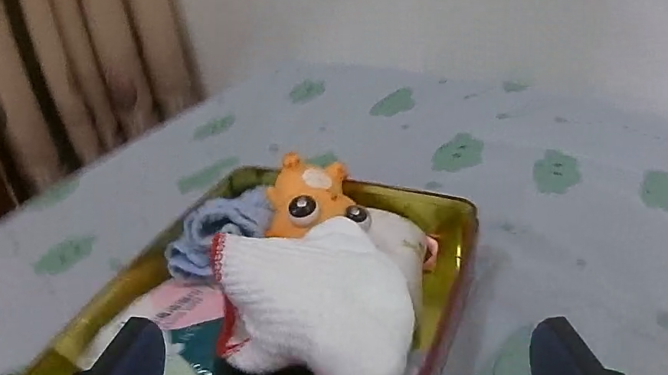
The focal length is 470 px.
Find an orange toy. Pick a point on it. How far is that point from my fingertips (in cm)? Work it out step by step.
Where the fingertips would meet: at (351, 318), depth ≈ 12.9 cm
Orange toy: at (305, 196), depth ≈ 25.3 cm
Forward = object depth - fingertip depth = 25.3 - 12.9 = 12.4 cm
Right of the fingertips ≈ -2.4 cm
Down from the fingertips ≈ -3.2 cm
Straight-line distance = √(forward² + right² + down²) = √(12.4² + (-2.4)² + (-3.2)²) = 13.0 cm
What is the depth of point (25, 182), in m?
0.66
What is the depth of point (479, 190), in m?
0.37
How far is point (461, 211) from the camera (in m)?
0.29
